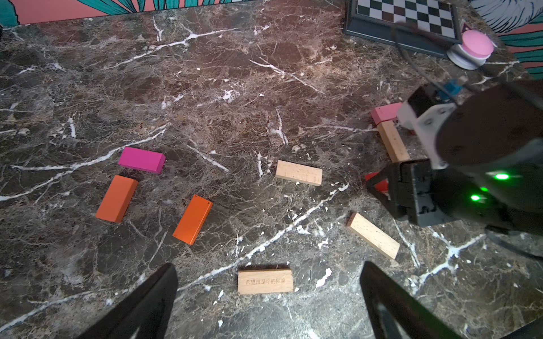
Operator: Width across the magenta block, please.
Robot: It measures about 3 cm.
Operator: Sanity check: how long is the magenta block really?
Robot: Somewhere around 7 cm.
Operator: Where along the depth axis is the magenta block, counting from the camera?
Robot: The magenta block sits about 30 cm away.
